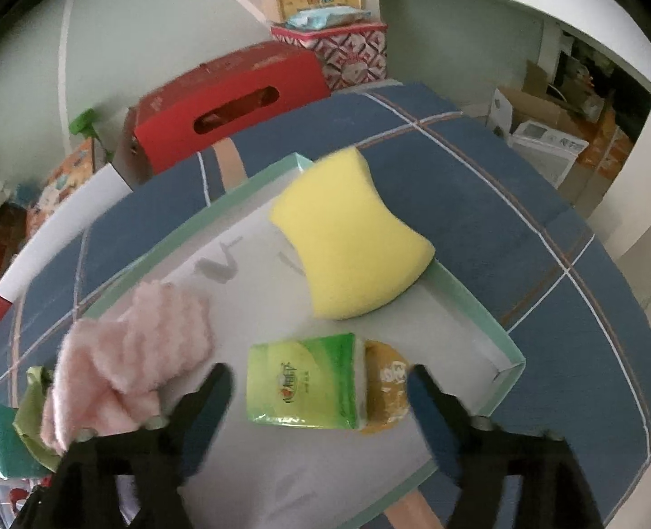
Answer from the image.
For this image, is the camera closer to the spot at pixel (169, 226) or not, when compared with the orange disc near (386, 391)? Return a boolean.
False
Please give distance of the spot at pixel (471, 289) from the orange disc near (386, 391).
Roughly 10cm.
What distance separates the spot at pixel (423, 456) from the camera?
13cm from the camera.
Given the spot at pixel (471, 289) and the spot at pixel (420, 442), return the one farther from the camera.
The spot at pixel (471, 289) sits farther back.
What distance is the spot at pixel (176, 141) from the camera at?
The spot at pixel (176, 141) sits about 38cm away.
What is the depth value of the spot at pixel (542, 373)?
The spot at pixel (542, 373) sits about 14cm away.
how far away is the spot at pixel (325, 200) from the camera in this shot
Roughly 17cm.
